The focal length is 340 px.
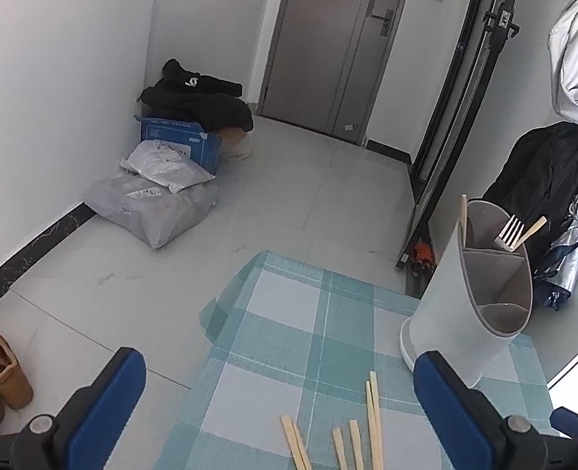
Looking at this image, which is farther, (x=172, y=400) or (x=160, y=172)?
(x=160, y=172)

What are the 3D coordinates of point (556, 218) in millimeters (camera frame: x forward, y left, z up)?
(448, -464, 41)

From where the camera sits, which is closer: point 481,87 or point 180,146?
point 481,87

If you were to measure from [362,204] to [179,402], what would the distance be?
127.6cm

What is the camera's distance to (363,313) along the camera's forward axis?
38.4 cm

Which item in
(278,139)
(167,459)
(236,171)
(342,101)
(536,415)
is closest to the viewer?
(167,459)

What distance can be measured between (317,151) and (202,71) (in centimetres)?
89.3

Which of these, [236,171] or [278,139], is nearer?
[236,171]

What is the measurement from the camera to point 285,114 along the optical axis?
8.279ft

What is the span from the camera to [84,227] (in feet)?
3.274

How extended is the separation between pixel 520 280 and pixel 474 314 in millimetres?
100

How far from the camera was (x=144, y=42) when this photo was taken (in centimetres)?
98.8

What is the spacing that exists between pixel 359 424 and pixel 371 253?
1.066 meters

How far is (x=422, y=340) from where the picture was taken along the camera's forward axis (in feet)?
1.017

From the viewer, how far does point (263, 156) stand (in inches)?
71.87

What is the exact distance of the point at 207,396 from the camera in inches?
9.77

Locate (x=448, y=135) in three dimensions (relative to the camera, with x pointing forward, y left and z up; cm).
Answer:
(138.0, -73.1, 46.7)

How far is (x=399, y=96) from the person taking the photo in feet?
7.300

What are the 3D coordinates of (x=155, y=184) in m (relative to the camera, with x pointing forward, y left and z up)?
(1.082, 0.453, 0.180)

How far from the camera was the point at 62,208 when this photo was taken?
90.3 cm

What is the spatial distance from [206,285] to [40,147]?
0.638 metres

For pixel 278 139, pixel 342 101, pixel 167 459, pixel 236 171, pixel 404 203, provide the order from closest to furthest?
pixel 167 459, pixel 236 171, pixel 404 203, pixel 278 139, pixel 342 101

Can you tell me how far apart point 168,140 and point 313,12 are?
65.13 inches
